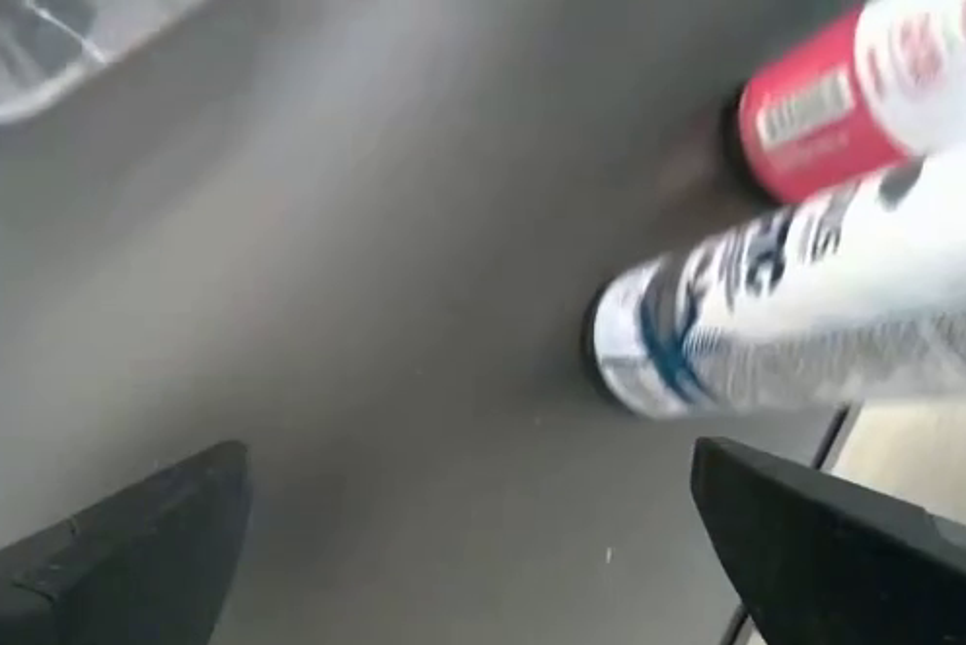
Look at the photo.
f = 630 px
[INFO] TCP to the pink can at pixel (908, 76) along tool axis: 129mm
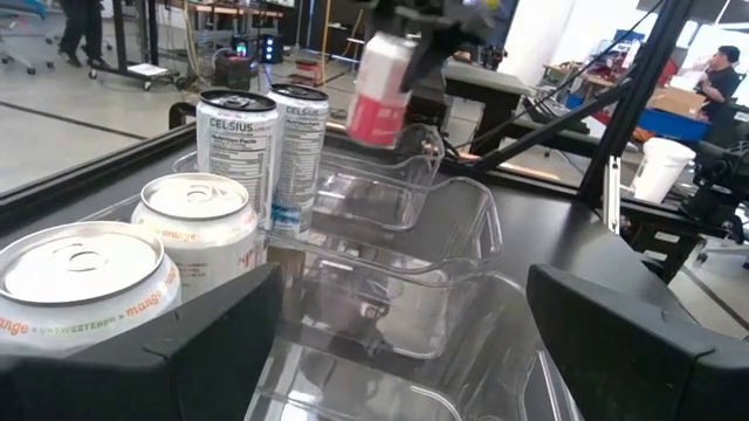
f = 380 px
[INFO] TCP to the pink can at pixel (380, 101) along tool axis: 338mm
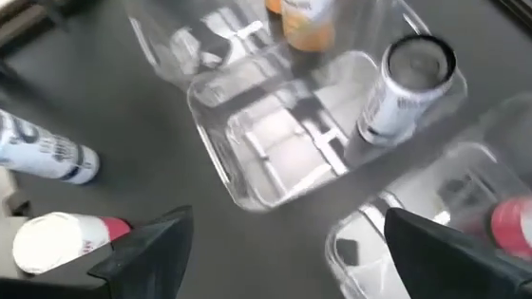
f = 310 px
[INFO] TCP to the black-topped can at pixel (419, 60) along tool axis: 179mm
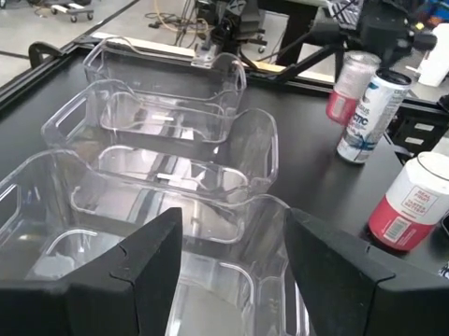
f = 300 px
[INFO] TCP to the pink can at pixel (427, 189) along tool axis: 209mm
